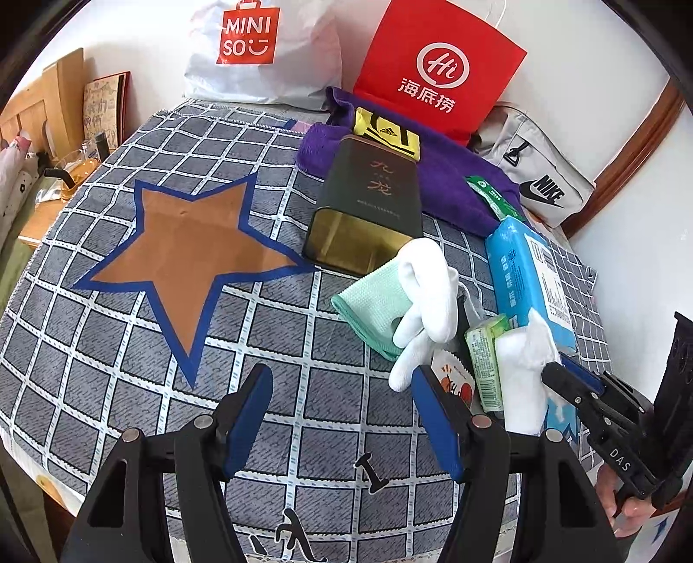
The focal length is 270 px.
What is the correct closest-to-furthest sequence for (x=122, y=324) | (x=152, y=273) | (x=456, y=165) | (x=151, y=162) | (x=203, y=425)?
(x=203, y=425) → (x=122, y=324) → (x=152, y=273) → (x=151, y=162) → (x=456, y=165)

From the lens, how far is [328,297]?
0.661 feet

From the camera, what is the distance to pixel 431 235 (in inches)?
10.84

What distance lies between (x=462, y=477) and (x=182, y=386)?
15.7cm

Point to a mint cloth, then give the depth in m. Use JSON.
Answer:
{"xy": [373, 302], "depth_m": 0.179}

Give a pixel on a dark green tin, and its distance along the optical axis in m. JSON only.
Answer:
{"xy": [368, 203], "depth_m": 0.173}

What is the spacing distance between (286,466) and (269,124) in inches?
14.81

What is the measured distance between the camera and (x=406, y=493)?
14.8 centimetres

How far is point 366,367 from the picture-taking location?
18.3 centimetres

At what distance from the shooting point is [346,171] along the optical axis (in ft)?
0.609

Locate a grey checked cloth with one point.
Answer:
(108, 390)

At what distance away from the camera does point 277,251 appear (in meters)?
0.206

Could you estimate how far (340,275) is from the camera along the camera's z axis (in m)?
0.217

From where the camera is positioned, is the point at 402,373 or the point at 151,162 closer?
the point at 402,373

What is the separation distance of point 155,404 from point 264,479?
0.270 feet

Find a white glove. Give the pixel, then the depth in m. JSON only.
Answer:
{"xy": [427, 298], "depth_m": 0.146}

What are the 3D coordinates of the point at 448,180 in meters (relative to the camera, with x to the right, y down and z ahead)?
(0.158, -0.180, 0.346)

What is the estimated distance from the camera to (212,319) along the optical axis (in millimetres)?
164

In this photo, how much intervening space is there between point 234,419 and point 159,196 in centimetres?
22.3

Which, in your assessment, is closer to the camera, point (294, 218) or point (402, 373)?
point (402, 373)

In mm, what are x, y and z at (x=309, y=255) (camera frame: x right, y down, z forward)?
(-26, -36, 207)
